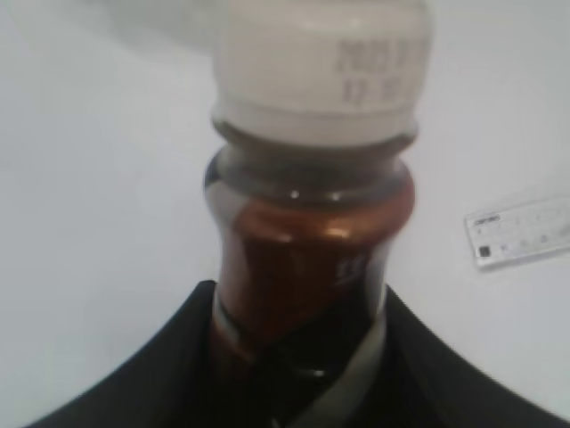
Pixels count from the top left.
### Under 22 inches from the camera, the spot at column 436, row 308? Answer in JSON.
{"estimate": true}

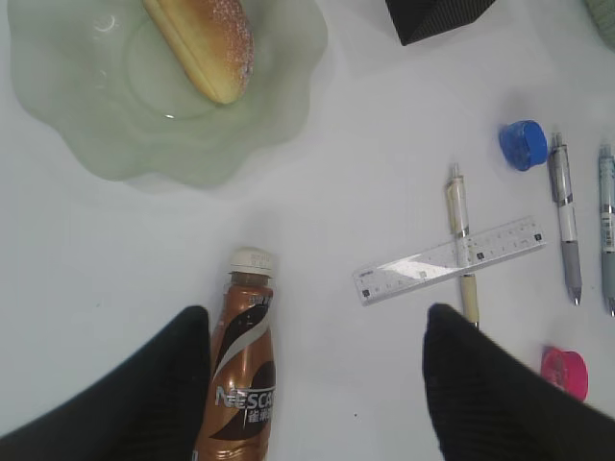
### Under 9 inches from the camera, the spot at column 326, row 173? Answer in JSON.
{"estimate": false}

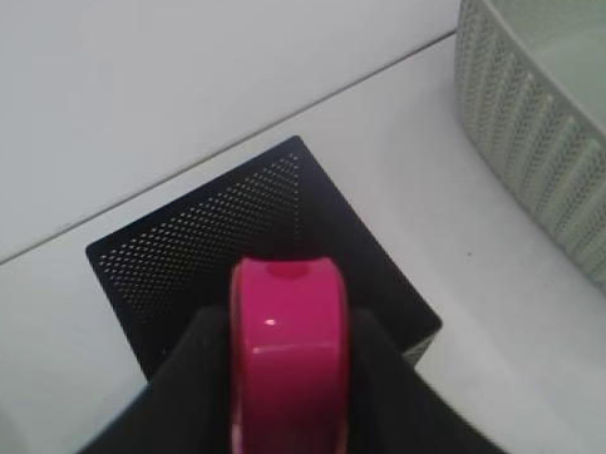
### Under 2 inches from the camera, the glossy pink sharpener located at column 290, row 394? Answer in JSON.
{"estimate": false}

